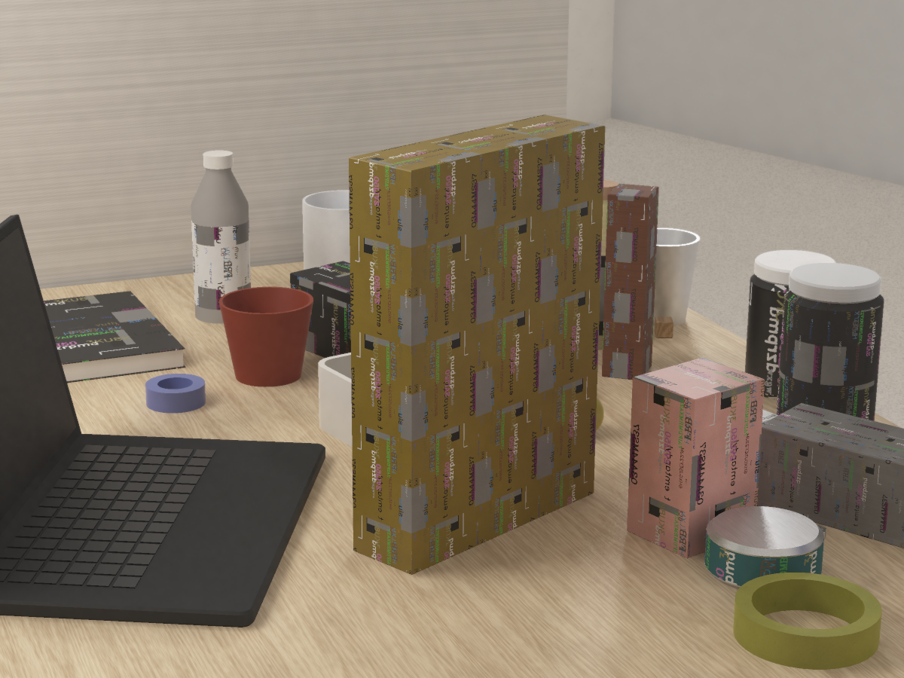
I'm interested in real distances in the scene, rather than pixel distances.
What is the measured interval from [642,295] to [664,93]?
173.88 inches

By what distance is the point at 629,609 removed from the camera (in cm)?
132.1

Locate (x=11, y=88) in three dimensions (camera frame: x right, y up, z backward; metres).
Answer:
(-0.467, 0.265, -1.992)

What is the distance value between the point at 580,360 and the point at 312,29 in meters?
0.774

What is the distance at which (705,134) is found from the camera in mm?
5966

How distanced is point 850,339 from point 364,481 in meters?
0.457

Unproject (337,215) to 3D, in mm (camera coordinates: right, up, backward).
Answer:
(-125, 135, -2042)

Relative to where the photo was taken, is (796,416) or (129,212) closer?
(796,416)

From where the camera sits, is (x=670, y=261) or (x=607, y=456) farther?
(x=670, y=261)

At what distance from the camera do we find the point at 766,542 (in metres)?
1.347

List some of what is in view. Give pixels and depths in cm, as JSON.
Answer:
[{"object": "bottle", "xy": [218, 236], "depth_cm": 191.3}]

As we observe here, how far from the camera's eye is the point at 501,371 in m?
1.397

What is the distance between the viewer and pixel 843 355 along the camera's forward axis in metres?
1.585

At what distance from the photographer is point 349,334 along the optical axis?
5.904ft

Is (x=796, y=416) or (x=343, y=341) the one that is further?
(x=343, y=341)

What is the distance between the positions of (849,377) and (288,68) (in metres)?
0.802

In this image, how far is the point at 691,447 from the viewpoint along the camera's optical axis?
137.4cm

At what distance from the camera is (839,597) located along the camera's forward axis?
1306mm
